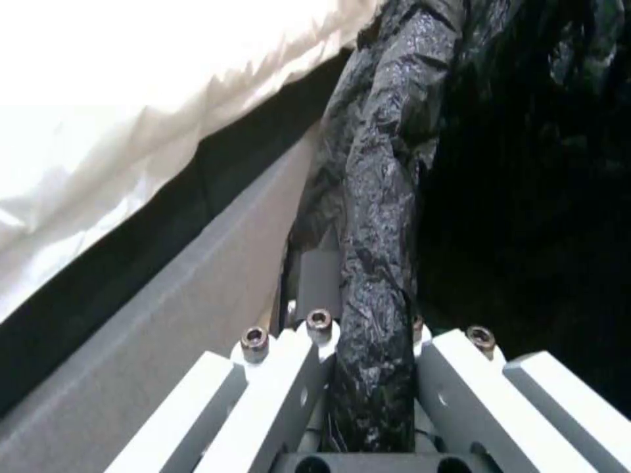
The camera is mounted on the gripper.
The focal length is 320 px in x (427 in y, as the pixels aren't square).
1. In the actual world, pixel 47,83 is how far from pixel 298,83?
519 mm
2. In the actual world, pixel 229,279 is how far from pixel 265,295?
124 mm
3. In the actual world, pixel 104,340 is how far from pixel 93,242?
102 mm
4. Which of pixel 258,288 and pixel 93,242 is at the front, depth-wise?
pixel 93,242
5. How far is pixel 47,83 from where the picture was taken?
273 mm
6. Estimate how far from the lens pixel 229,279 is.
554 mm
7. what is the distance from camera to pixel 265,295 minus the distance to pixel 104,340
277 mm
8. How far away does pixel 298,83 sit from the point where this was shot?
727 mm
